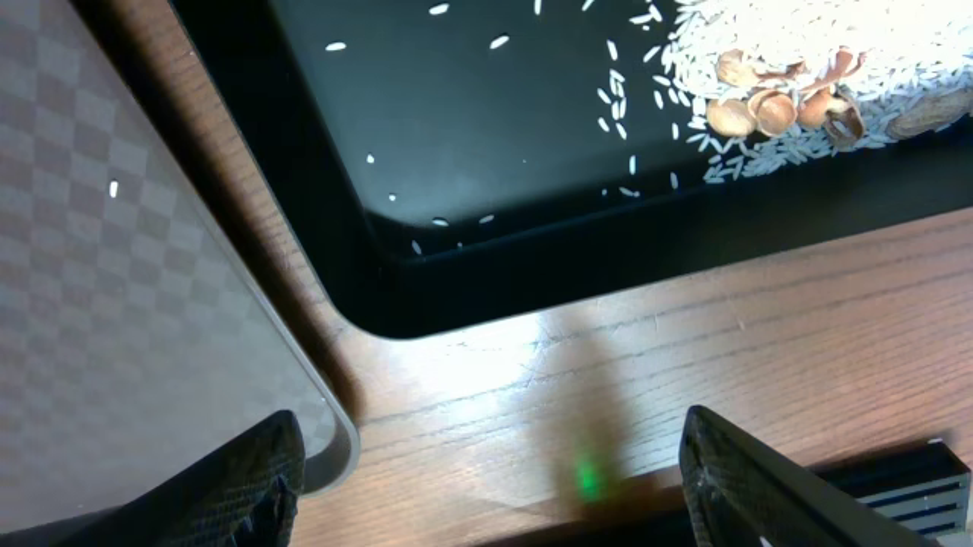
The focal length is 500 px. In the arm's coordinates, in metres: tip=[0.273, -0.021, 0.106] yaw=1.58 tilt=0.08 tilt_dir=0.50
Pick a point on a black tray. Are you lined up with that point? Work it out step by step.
Black tray: pixel (472, 116)
Where the gripper would land: (473, 218)
Offset right in the picture ≈ 0.000 m
Offset up in the picture ≈ 0.040 m
Picture right, in the arm's axes = (cos(yaw), sin(yaw)) = (cos(1.58), sin(1.58)) = (-0.009, 1.000)
Picture up, in the arm's axes = (-sin(yaw), cos(yaw)) = (-1.000, -0.009)
Move = offset right × picture right + offset up × picture up = 0.000 × (-0.009, 1.000) + 0.040 × (-1.000, -0.009) = (-0.040, 0.000) m
New position = tip + move = (0.273, -0.021) + (-0.040, 0.000) = (0.233, -0.021) m
Length of the move = √((-0.040)² + 0.000²) = 0.040 m
Lined up (within 0.02 m)? 0.040 ≥ 0.02, so no
